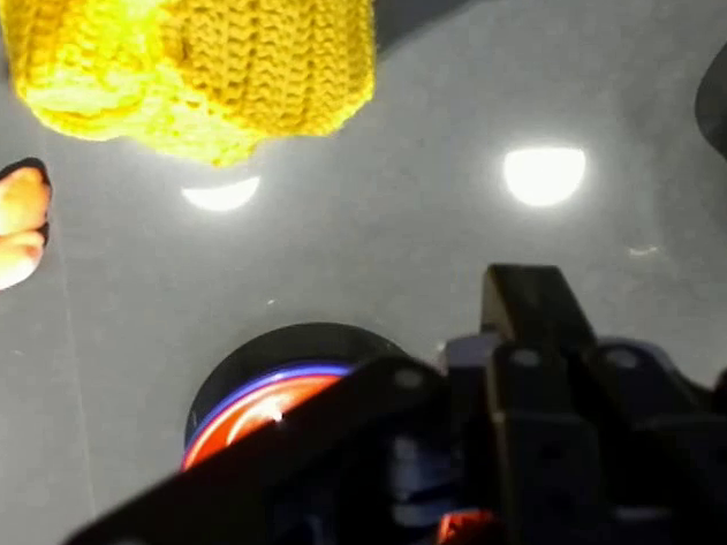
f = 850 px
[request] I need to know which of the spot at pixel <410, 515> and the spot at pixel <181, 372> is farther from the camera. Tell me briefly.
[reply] Looks like the spot at pixel <181, 372>.
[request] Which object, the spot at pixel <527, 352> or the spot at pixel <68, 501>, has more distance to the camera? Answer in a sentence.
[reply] That's the spot at pixel <68, 501>.
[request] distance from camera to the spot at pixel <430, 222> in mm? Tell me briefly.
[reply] 436 mm from the camera.
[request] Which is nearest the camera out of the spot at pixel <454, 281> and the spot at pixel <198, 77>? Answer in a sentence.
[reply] The closer one is the spot at pixel <198, 77>.
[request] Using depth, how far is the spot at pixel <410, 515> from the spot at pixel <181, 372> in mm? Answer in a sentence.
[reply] That's roughly 341 mm.
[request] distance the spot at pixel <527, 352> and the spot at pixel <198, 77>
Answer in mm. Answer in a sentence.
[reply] The distance is about 268 mm.
